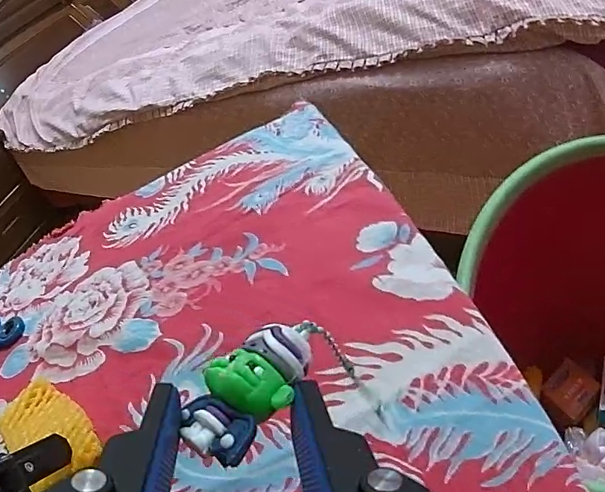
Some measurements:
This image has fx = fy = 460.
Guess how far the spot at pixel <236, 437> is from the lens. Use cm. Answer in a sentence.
The estimated depth of the spot at pixel <236, 437> from the camera is 10.8 cm.
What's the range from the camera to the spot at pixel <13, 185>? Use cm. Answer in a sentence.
From the lens, the spot at pixel <13, 185> is about 154.6 cm away.
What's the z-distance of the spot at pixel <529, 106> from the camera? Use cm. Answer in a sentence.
The spot at pixel <529, 106> sits 57.0 cm from the camera.
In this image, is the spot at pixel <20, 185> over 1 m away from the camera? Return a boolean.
true
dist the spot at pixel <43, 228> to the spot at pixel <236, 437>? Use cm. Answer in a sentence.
The Euclidean distance from the spot at pixel <43, 228> to the spot at pixel <236, 437> measures 188.8 cm.
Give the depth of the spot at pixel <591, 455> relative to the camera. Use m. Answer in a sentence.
In this image, the depth of the spot at pixel <591, 455> is roughly 0.292 m.
